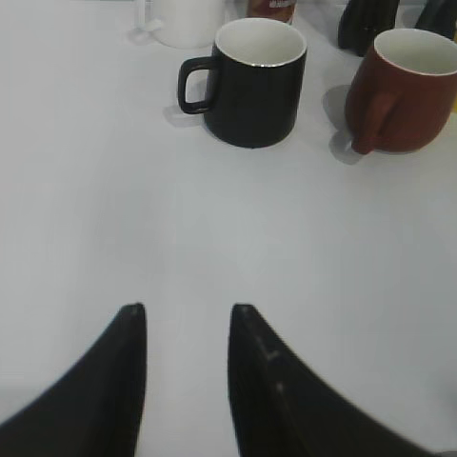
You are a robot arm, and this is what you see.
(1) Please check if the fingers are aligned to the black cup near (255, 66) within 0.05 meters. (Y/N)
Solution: N
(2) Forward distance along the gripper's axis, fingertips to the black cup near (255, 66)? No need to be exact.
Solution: Still 29 centimeters.
